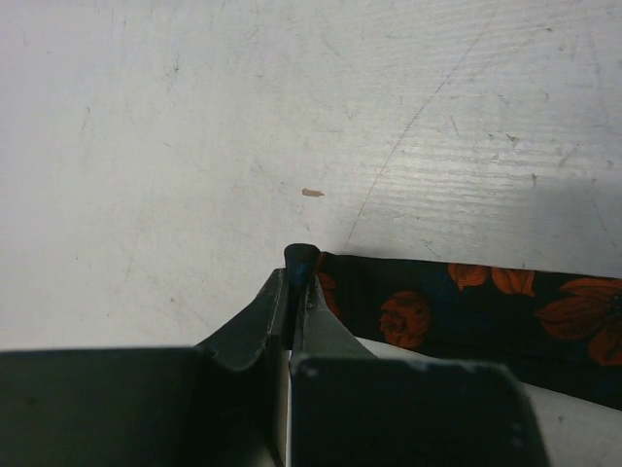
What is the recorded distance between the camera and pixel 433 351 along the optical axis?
0.16 m

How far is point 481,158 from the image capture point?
151mm

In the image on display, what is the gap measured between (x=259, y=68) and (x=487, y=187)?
131mm

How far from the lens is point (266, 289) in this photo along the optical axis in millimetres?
122

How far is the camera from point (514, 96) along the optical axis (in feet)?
0.47

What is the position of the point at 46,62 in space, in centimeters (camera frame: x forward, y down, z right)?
(30.8, -14.3, -21.4)

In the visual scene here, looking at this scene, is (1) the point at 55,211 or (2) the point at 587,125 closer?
(2) the point at 587,125

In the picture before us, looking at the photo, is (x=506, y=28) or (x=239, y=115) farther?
(x=239, y=115)

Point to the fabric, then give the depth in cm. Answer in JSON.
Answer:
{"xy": [466, 311], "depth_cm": 15.0}

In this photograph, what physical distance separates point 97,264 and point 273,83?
0.20 metres

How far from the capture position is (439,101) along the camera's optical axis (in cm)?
15.8

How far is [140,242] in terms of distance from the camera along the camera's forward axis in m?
0.26

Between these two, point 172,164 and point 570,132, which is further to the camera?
point 172,164

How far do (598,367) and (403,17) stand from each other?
155 millimetres

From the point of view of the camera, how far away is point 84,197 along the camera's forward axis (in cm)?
29.2

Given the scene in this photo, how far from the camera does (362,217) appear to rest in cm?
17.8

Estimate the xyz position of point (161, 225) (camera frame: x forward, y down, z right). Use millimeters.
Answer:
(249, -8, -96)

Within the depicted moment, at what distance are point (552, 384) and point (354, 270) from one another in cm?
8.8
